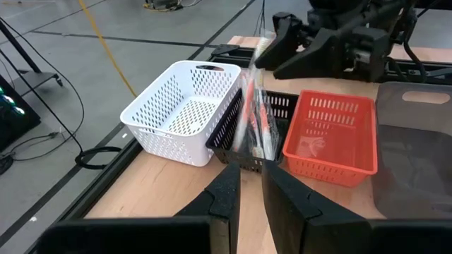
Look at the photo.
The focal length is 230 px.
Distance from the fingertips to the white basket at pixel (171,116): 383 millimetres.
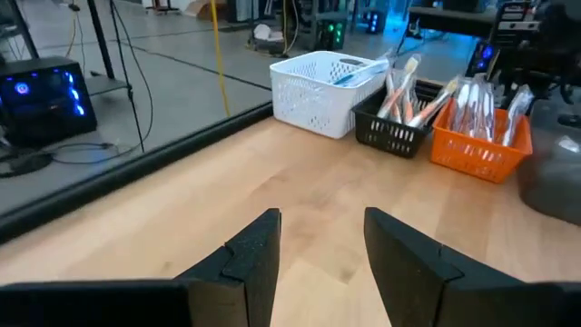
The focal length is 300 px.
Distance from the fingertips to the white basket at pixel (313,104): 343 millimetres.
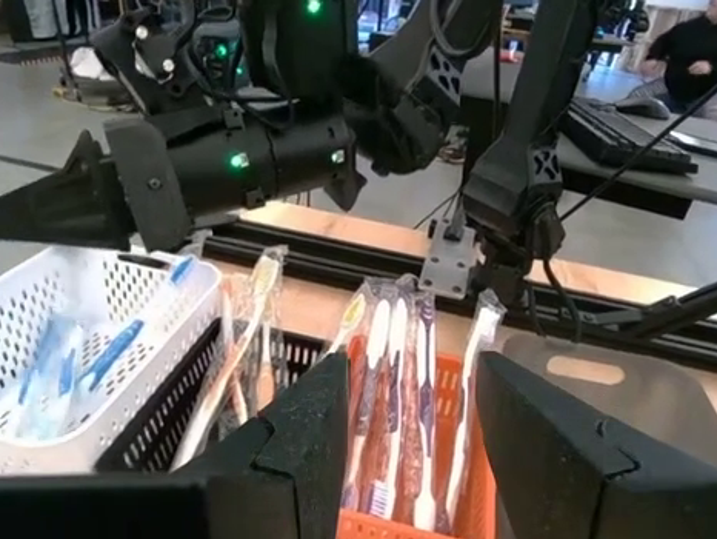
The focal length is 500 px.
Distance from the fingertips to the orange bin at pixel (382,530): 193 millimetres.
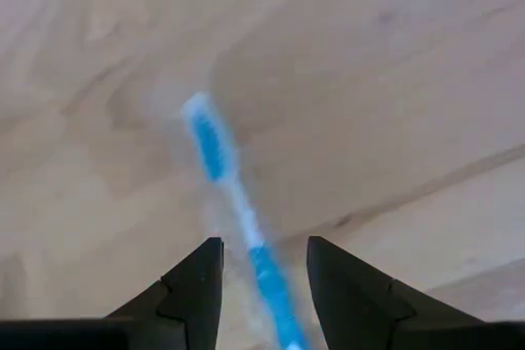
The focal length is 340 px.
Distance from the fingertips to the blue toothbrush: 56 millimetres.
